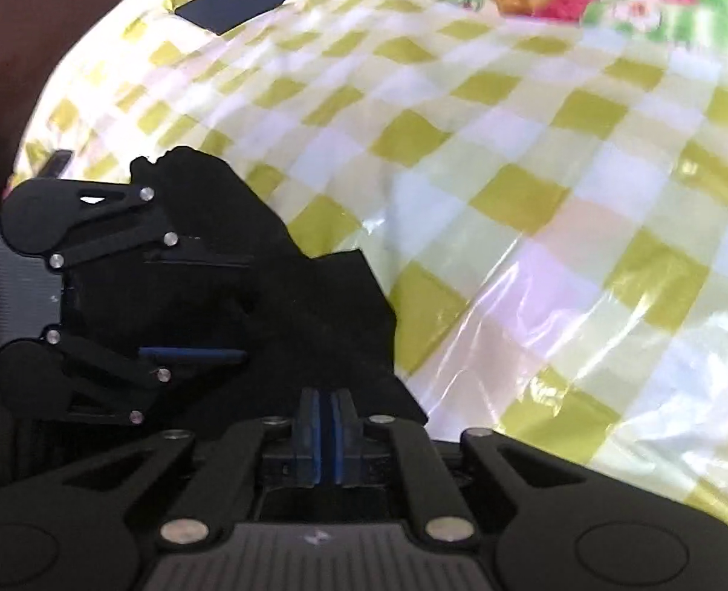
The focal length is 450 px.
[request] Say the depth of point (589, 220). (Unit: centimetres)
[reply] Its depth is about 26.7 cm.
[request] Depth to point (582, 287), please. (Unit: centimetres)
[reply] The depth is 24.6 cm.
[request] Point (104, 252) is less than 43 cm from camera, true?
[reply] yes
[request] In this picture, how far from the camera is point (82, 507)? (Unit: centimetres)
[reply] 5.4 cm.
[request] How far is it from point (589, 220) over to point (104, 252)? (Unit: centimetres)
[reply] Just about 29.1 cm.
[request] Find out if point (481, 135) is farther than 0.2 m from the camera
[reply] yes
